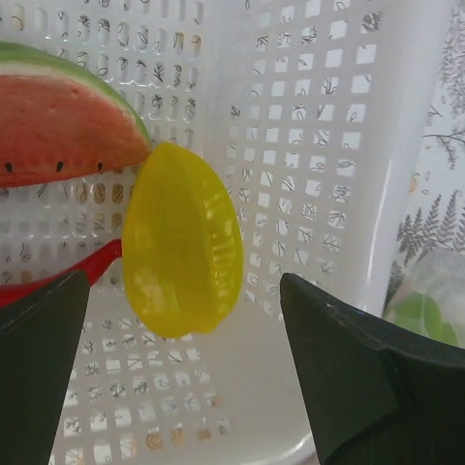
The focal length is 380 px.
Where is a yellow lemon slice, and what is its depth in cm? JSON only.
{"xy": [175, 252], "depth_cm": 17.4}
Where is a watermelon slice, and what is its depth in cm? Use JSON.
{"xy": [0, 108], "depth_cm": 14.2}
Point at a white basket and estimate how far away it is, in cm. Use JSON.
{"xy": [339, 145], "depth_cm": 15.1}
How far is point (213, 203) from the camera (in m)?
0.178
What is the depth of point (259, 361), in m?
0.189
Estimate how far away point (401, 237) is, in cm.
29.4
